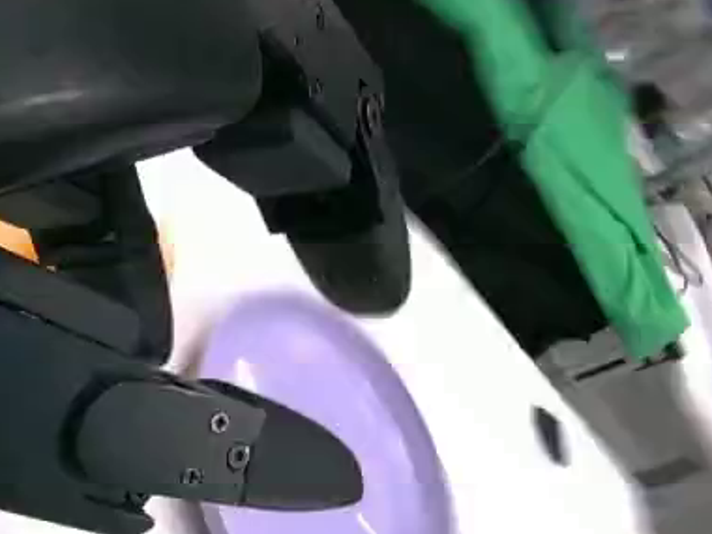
How far away from the viewer does the spot at pixel 182,268 sit in centimetres? Answer in a sentence.
Answer: It's 38.4 cm away.
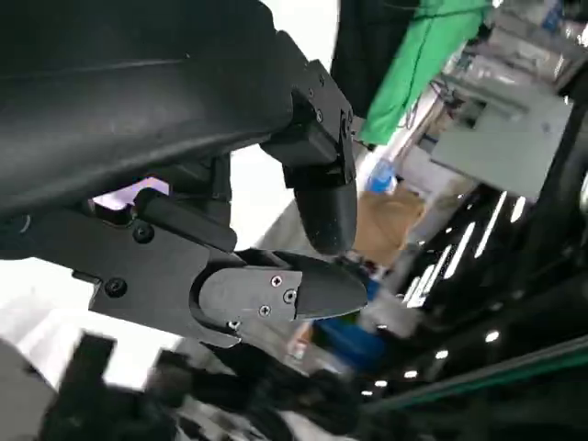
How far away from the viewer does the spot at pixel 558,407 sit in centimetres? Answer in a sentence.
Answer: It's 245.4 cm away.
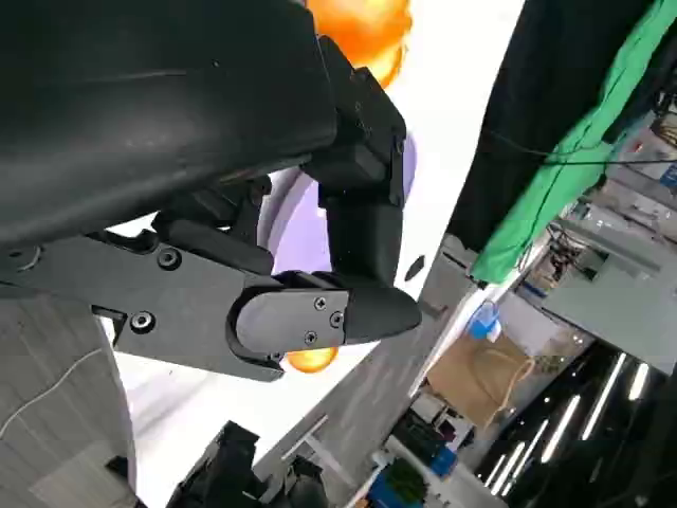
How far away from the viewer does the spot at pixel 531,290 sit in centimetres? Answer in a sentence.
Answer: It's 610.7 cm away.
